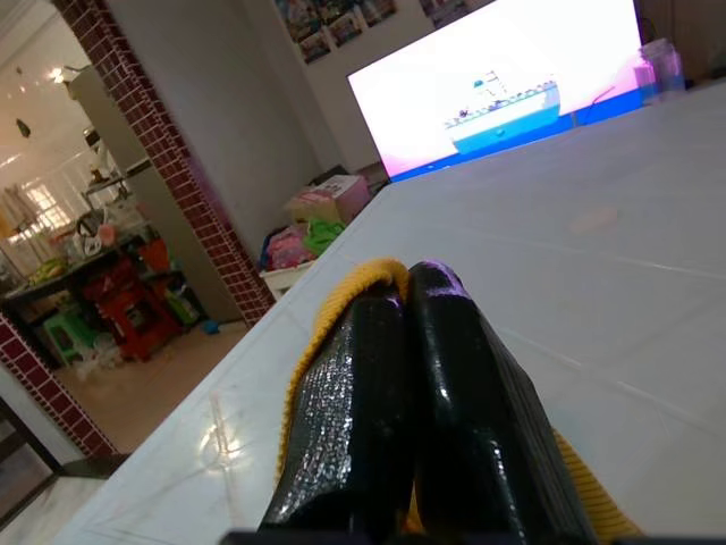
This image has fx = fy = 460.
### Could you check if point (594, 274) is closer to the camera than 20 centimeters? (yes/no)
no

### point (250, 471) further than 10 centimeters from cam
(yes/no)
yes

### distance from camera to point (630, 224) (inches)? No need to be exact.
15 inches, roughly.

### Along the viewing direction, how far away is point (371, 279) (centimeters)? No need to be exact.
Depth: 8 centimeters.

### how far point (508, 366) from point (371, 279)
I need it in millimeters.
I'd say 27 millimeters.

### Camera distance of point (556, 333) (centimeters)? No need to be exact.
That's 29 centimeters.

